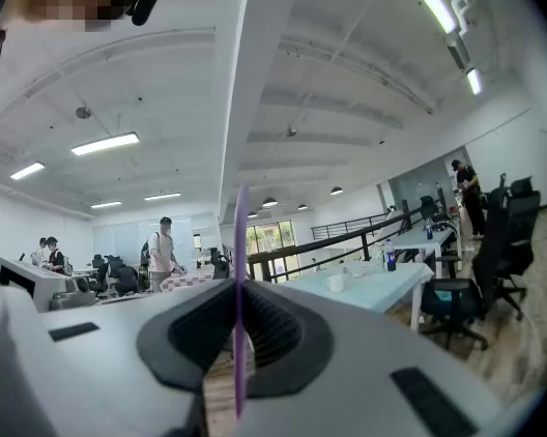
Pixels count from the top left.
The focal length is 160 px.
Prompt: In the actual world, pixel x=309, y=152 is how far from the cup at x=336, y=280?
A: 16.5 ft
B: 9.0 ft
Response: A: 16.5 ft

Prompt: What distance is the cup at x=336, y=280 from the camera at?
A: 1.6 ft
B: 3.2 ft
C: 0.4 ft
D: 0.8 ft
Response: B: 3.2 ft

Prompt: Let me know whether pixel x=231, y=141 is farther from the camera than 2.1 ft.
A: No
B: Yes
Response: B: Yes

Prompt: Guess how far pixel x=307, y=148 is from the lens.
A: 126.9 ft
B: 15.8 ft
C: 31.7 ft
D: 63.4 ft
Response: B: 15.8 ft

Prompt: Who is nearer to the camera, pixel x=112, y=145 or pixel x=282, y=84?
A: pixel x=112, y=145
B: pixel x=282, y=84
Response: A: pixel x=112, y=145

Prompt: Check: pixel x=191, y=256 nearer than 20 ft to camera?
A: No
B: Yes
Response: B: Yes

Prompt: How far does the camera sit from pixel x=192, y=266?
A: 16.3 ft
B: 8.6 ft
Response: A: 16.3 ft

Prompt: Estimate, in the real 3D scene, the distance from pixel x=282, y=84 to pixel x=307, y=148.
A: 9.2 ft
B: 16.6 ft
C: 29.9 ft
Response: A: 9.2 ft

